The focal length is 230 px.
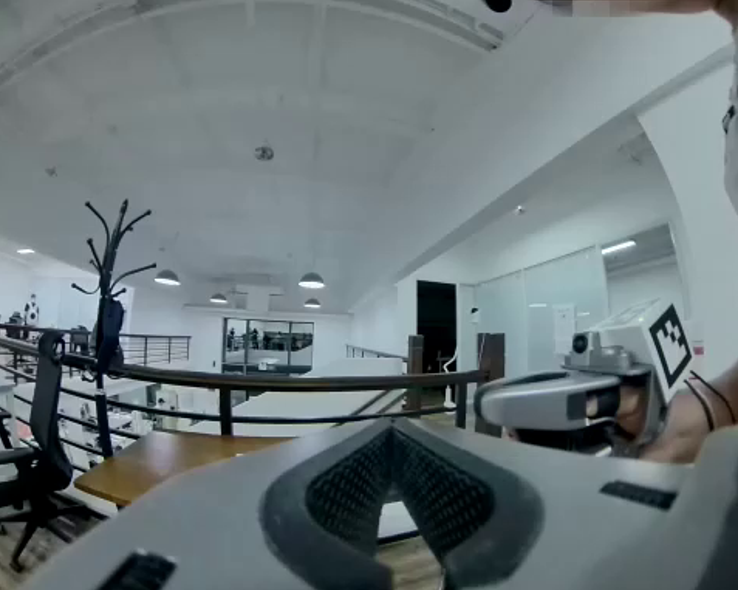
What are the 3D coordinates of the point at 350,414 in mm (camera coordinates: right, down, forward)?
(-226, 1377, 2501)

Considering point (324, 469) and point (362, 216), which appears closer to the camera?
point (324, 469)

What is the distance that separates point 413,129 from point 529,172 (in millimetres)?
1833

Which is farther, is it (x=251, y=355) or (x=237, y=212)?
(x=251, y=355)

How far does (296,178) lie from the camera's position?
3312mm

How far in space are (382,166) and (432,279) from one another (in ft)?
7.16

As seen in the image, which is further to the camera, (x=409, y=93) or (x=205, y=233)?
(x=205, y=233)

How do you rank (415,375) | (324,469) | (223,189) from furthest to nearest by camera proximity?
(223,189) > (415,375) > (324,469)

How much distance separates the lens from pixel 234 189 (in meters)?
3.42

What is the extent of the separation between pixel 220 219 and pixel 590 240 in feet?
19.89

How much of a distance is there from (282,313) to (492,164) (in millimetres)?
6776

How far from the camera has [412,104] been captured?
207.4 centimetres

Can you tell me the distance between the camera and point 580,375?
0.482 feet

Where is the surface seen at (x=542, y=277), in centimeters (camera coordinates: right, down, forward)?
(258.6, -28.4, 298.5)

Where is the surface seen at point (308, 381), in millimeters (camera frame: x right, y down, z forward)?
(-319, 450, 1155)

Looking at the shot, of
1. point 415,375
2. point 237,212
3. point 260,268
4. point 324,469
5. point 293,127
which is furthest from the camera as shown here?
point 260,268

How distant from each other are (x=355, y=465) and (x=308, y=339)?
7.31 metres

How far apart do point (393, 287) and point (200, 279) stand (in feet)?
19.24

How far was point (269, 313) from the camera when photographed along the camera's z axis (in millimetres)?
6956

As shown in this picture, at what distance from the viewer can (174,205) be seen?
3.47m

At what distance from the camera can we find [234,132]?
7.794 feet

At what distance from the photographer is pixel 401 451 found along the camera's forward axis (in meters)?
0.09

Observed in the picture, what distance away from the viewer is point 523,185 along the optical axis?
1.21 meters
